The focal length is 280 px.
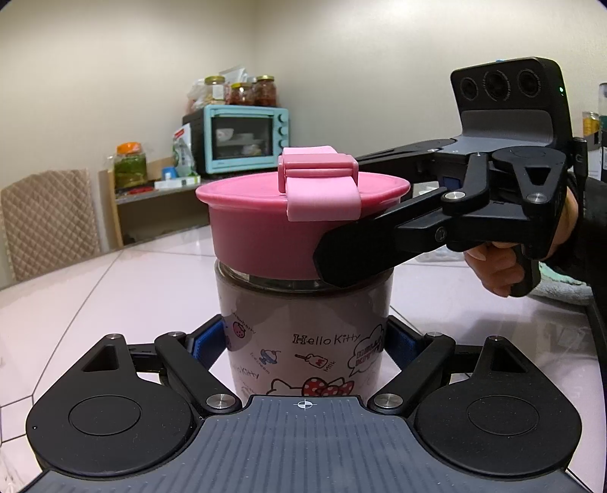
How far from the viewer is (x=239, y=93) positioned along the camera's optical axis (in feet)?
3.619

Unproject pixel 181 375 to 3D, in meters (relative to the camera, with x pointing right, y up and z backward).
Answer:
(-0.036, -0.037, -0.072)

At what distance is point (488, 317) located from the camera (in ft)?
0.815

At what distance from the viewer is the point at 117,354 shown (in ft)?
0.239

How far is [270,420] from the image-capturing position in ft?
0.181

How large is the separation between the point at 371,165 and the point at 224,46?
1538mm

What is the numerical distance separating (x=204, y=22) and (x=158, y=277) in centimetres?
146.5

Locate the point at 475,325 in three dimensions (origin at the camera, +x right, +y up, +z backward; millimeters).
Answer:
(171, -75, -240)

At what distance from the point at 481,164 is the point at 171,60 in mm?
1466

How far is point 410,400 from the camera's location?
0.061 meters

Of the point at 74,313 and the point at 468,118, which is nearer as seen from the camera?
the point at 468,118

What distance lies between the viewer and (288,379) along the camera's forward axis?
0.332 ft

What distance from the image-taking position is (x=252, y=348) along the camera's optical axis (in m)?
0.102

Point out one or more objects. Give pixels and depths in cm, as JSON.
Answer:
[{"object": "Hello Kitty bottle", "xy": [304, 334], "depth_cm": 9.4}, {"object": "pale counter", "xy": [114, 288], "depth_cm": 31.6}]

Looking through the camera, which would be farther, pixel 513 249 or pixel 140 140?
pixel 140 140

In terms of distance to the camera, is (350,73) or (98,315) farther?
(350,73)

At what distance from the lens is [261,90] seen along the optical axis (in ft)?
3.861

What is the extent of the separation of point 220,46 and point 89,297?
1460mm
